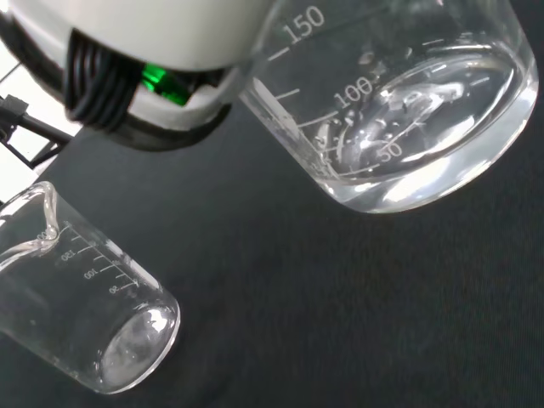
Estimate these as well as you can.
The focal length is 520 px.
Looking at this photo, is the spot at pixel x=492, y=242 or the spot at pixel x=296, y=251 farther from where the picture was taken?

spot at pixel x=296, y=251

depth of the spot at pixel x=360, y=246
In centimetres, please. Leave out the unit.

24.4

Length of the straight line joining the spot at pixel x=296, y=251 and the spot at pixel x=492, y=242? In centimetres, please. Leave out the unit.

9.8

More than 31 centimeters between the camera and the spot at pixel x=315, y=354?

no

